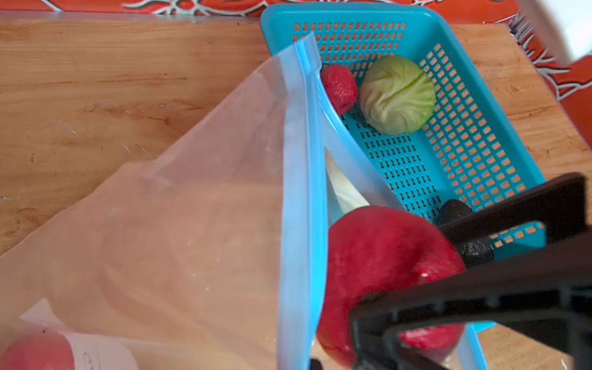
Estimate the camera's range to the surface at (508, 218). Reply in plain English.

The camera is separated from the surface at (508, 218) by 5.7 inches.

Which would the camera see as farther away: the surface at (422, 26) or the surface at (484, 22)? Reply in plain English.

As for the surface at (422, 26) and the surface at (484, 22), the farther away is the surface at (484, 22).

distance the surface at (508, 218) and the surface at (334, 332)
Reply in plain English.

The actual distance between the surface at (508, 218) and the surface at (334, 332) is close to 3.3 inches.

